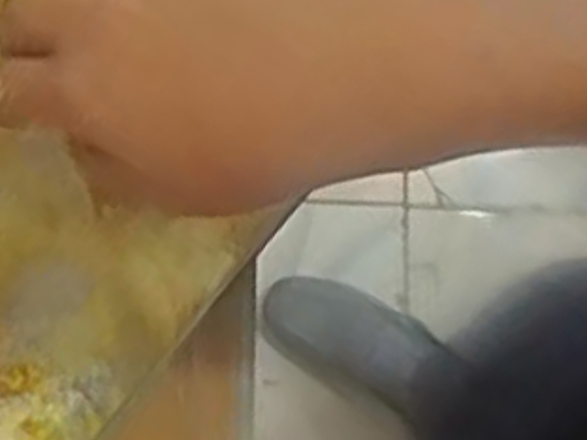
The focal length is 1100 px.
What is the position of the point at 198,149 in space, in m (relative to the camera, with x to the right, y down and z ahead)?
(-0.026, -0.019, 0.299)

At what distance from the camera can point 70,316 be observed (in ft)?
1.350

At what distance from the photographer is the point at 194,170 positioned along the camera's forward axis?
30.2cm

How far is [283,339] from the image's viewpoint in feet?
4.005

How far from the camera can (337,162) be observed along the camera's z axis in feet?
0.981

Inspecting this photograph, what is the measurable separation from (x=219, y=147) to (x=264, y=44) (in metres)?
0.031

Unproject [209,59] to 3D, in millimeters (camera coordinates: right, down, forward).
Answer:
(-23, -44, 295)

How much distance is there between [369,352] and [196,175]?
2.972 feet

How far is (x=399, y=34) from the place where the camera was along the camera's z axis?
28.9cm

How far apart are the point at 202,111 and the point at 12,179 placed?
145mm

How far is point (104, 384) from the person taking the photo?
41.0 centimetres

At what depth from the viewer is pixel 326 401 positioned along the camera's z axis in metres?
1.228

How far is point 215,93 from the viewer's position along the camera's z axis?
296 mm

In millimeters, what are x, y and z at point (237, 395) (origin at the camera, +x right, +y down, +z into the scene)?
(-22, 67, 425)

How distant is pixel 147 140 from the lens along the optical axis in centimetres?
29.9
